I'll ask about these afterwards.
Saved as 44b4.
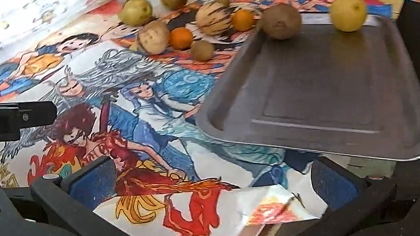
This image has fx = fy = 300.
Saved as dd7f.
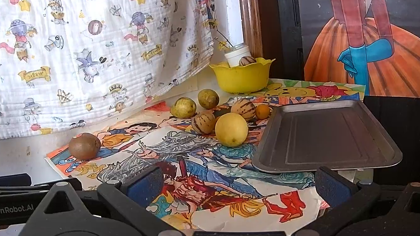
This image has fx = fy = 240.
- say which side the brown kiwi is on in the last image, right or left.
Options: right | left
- left
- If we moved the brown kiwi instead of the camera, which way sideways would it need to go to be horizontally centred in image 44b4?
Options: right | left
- left
